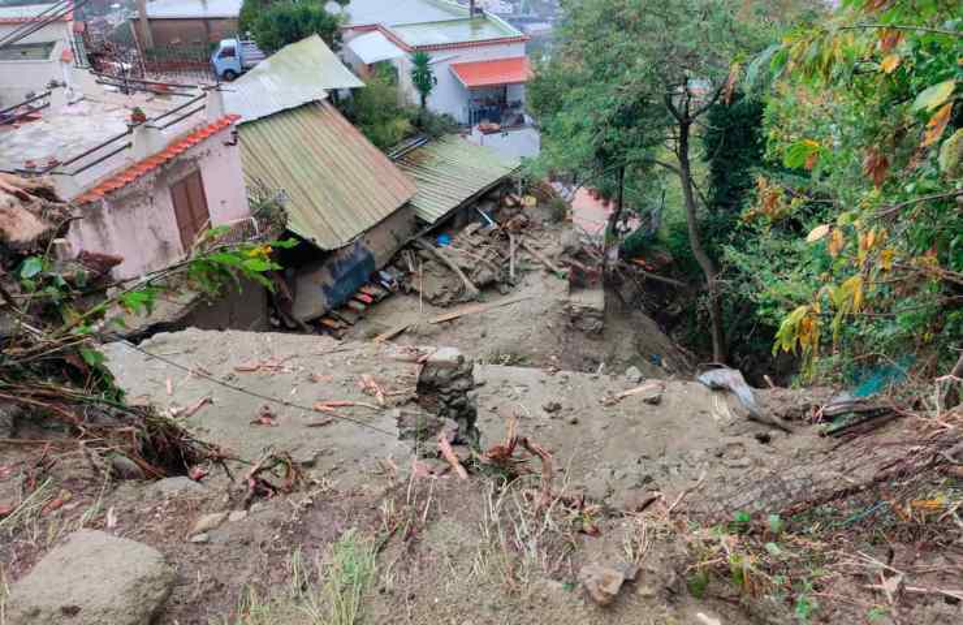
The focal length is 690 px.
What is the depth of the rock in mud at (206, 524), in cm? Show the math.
Edges: (190, 530), (228, 513)
True span ≈ 25.3 cm
Span in the image = √((228 − 190)² + (530 − 513)²) = 42 px
Depth = focal length × true span ÷ span in the image = 690 × 25.3 ÷ 42 = 415.6 cm
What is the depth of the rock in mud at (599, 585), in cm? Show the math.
Edges: (579, 580), (625, 580)
True span ≈ 24.3 cm
Span in the image = 625 − 579 = 46 px
Depth = focal length × true span ÷ span in the image = 690 × 24.3 ÷ 46 = 364.5 cm
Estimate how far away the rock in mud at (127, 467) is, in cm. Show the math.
Edges: (107, 459), (146, 478)
True span ≈ 29.6 cm
Span in the image = √((146 − 107)² + (478 − 459)²) = 43 px
Depth = focal length × true span ÷ span in the image = 690 × 29.6 ÷ 43 = 475.0 cm
